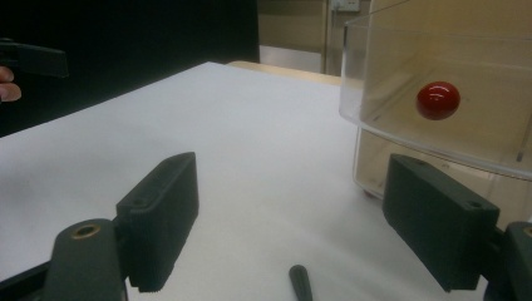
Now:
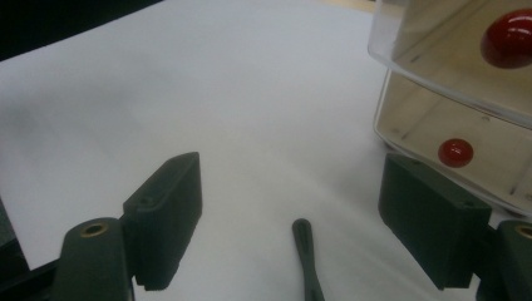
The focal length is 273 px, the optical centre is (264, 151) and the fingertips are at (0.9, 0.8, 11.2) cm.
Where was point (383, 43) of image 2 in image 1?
[351, 107]
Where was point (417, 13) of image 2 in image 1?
[373, 85]
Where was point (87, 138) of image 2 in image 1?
[83, 201]
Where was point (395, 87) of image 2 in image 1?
[366, 143]
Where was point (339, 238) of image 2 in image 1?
[334, 280]
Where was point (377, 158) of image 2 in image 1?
[360, 206]
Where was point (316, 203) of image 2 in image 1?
[309, 250]
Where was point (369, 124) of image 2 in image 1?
[349, 176]
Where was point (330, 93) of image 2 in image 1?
[312, 153]
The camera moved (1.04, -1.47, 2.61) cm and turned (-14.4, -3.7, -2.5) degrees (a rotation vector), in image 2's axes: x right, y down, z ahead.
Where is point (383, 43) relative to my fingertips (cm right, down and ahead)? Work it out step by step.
Same point in image 1: (351, 107)
Lens distortion: small
Corrected for the turn = (351, 107) rotated by (14.4, 3.7, 2.5) degrees = (382, 35)
Shift in y = 35 - 43 = -8 px, too small to triangulate
Depth ≈ 13.8 cm
Right of the camera = (x - centre x) × depth / focal length = (383 - 264) × 13.8 / 273 = 6.0 cm
Down from the camera = (y - centre y) × depth / focal length = (43 - 151) × 13.8 / 273 = -5.5 cm
From the fingertips = (right, down, depth) - fingertips = (6.0, -5.5, 13.8) - (0.9, 0.8, 11.2) = (5.1, -6.3, 2.6) cm
Is that point where the fingertips would close? no
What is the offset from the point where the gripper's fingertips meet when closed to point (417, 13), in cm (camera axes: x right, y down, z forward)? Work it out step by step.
Same point in image 1: (373, 85)
Lens distortion: small
Corrected for the turn = (373, 85) rotated by (14.4, 3.7, 2.5) degrees = (411, 9)
Shift in x = 411 - 417 = -6 px, too small to triangulate
Depth ≈ 14.7 cm
Right of the camera = (x - centre x) × depth / focal length = (417 - 264) × 14.7 / 273 = 8.2 cm
Down from the camera = (y - centre y) × depth / focal length = (13 - 151) × 14.7 / 273 = -7.4 cm
From the fingertips = (right, down, depth) - fingertips = (8.2, -7.4, 14.7) - (0.9, 0.8, 11.2) = (7.3, -8.2, 3.5) cm
Is that point where the fingertips would close? no
